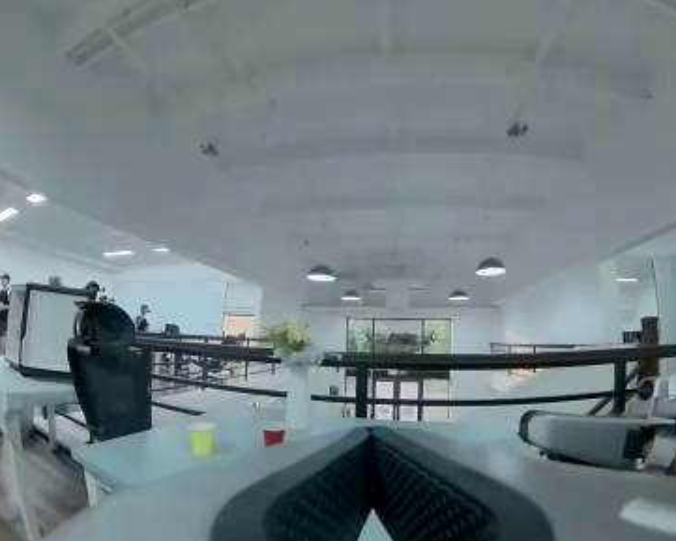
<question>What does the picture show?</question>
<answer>It shows a wide-angle view from a gripper over a pale table in a large white room with a dark railing.</answer>
<question>If you measured straight from the yellow cup near (201, 438) to the spot at pixel (268, 246) with a ruler, what would you get? Roughly is fine.</question>
<answer>17 feet.</answer>
<question>The spot at pixel (523, 171) to the spot at pixel (161, 461), how far? Roughly is fine.</question>
<answer>16 feet.</answer>
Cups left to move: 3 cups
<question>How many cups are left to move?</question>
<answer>3 cups</answer>
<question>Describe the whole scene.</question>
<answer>A pale table with small cups and a vase of flowers stands beside a dark railing. Beyond it is a large, bright white hall with hanging lamps and tall windows at the far end. A dark chair and some people are off to the left.</answer>
<question>the depth at the spot at pixel (272, 131)? Roughly is fine.</question>
<answer>11 feet.</answer>
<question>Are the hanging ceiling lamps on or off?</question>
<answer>The hanging dome lamps look switched off or very dim, though I can't be certain.</answer>
<question>Under 4.3 feet from the camera, the yellow cup near (201, 438)?</question>
<answer>Yes.</answer>
